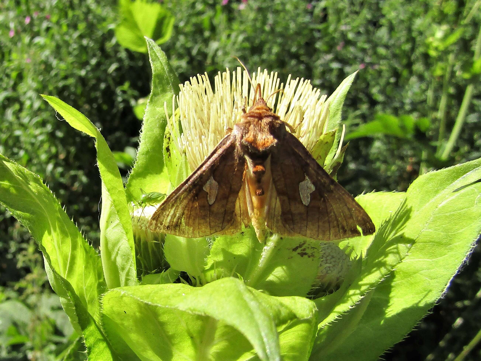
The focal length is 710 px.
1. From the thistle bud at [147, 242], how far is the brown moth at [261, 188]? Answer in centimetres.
2.4 cm.
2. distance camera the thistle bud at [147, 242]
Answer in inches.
4.9 in.
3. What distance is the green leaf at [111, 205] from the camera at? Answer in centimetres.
11.3 cm.
